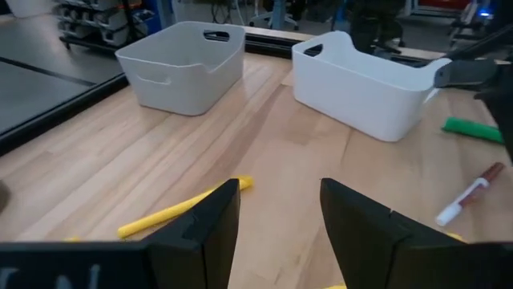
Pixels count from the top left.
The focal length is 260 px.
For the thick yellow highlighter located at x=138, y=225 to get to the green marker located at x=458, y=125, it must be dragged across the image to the right.
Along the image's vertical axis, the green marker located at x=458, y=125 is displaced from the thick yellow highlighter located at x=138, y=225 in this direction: up.
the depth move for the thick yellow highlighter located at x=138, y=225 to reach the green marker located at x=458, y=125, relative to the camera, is farther
